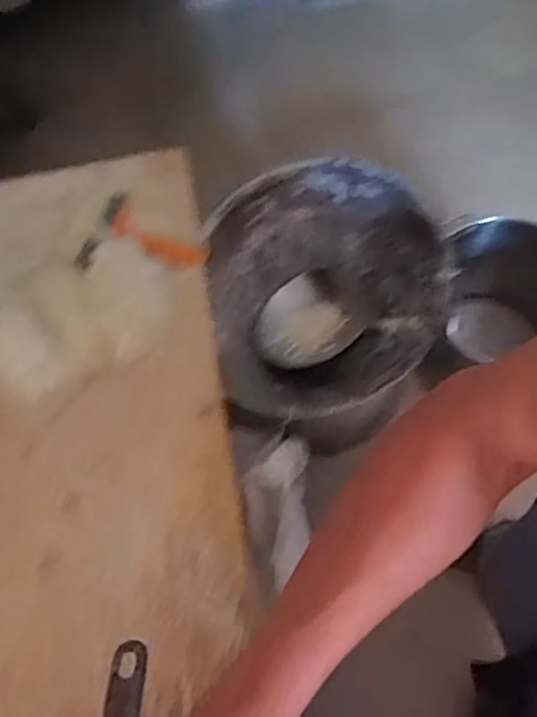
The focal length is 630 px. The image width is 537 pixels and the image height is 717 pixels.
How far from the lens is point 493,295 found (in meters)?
1.540

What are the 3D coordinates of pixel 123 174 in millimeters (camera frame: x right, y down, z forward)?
(-218, -280, 954)

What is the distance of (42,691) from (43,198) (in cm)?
63.2

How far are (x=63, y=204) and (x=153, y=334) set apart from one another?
0.247 metres

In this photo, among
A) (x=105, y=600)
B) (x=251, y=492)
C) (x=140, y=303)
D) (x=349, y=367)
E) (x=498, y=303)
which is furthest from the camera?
(x=498, y=303)

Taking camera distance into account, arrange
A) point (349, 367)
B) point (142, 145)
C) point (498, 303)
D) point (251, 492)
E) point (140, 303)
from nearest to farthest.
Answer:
point (140, 303) → point (251, 492) → point (349, 367) → point (498, 303) → point (142, 145)

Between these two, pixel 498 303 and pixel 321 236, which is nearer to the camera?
pixel 321 236

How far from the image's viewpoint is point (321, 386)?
120.9 centimetres

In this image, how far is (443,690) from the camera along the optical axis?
134.7 cm

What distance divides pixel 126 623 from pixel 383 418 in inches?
34.37

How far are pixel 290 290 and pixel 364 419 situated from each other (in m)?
0.385

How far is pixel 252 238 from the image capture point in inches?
51.36

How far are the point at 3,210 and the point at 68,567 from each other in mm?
500

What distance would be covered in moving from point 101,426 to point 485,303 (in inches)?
41.49

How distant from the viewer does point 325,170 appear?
1.217 metres

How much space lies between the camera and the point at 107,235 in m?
0.862

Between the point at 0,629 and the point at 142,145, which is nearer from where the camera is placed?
the point at 0,629

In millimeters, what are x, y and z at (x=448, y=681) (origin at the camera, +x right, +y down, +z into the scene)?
(378, 667, 1353)

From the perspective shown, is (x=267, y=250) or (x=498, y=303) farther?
(x=498, y=303)

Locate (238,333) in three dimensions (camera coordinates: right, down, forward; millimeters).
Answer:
(-59, -55, 1306)

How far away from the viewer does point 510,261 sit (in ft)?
4.909

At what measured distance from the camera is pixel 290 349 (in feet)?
4.039

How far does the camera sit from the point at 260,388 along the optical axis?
1198 mm
